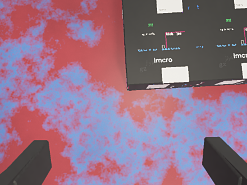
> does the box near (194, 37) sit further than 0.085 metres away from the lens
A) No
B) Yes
B
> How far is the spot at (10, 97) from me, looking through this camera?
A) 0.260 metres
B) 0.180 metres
A
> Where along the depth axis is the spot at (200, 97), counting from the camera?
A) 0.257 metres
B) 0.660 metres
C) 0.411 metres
A
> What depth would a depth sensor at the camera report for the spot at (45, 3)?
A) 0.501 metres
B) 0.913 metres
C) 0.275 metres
C
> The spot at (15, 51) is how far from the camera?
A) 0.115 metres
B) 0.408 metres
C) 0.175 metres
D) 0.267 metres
D
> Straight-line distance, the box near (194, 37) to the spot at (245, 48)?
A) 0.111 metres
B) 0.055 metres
B
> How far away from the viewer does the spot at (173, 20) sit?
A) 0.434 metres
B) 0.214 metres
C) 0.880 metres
B
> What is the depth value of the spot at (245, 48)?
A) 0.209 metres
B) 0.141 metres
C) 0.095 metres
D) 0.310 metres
A
